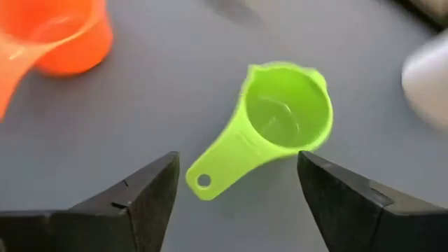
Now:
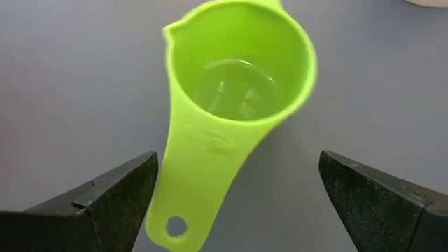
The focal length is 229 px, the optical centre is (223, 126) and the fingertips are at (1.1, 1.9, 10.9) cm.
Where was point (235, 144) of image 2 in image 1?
[260, 153]
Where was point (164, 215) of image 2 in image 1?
[199, 172]
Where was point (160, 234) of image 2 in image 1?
[193, 182]
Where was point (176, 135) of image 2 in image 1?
[230, 132]
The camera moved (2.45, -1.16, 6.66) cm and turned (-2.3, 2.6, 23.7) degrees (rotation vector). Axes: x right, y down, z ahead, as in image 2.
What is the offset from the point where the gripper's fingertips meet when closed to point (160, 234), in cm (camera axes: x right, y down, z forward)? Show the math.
In image 1: (193, 182)
Lens distortion: small
Without the rotation = (193, 182) rotated by (2.3, -2.6, -23.7) degrees = (206, 182)
Parallax in y = 182 − 234 = -52 px
Pixels from centre = 182 − 126 = 56 px
Depth = (focal length × move down − pixels from centre × move ahead) ÷ parallax = (229 × (-1.16) − 56 × 6.66) ÷ (-52) = (-265.64 − 372.96) ÷ (-52) = -638.6 ÷ (-52) = 12.3 cm
Right of the camera = (x − centre x) × depth ÷ focal length = (160 − 223) × 12.3 ÷ 229 = -3.4 cm
Down from the camera = (y − centre y) × depth ÷ focal length = (234 − 126) × 12.3 ÷ 229 = 5.8 cm
From the fingertips = (right, down, depth) − fingertips = (-3.4, 5.8, 12.3) − (1.1, 1.9, 10.9) = (-4.5, 3.9, 1.4) cm
Would the fingertips close on that exact spot? no
